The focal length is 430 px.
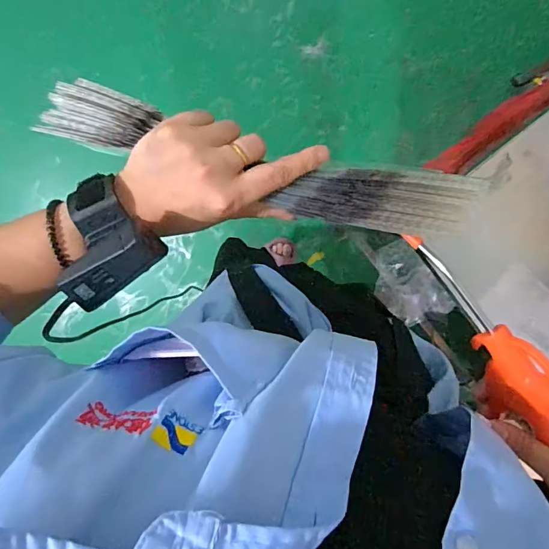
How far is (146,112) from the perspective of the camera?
0.989ft

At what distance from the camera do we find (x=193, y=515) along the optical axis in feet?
0.530

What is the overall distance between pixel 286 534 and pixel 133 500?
0.213ft

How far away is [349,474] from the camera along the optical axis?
21.4 cm

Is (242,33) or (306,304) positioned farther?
(242,33)

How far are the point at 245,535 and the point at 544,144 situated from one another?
711 millimetres

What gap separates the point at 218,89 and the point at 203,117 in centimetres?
110.0

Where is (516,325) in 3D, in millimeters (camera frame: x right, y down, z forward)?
(392, 83, 698)

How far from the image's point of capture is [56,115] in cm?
31.0

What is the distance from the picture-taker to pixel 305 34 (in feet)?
4.170

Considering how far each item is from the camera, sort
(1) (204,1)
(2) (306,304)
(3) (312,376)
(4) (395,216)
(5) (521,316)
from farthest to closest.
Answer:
1. (1) (204,1)
2. (5) (521,316)
3. (2) (306,304)
4. (4) (395,216)
5. (3) (312,376)

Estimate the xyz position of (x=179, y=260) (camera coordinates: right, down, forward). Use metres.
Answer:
(-0.294, -0.044, 1.344)

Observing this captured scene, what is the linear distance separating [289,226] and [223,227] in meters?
0.211

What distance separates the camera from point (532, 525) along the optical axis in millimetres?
230

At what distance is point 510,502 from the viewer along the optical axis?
231mm

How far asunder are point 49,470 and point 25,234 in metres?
0.183

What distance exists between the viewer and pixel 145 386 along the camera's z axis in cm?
24.2

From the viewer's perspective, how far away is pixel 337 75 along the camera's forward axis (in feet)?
4.252

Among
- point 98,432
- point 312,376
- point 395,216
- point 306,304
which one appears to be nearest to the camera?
point 98,432

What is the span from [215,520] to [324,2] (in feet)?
4.712

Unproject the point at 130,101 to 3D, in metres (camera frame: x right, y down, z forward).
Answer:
(-0.098, -0.118, 0.294)
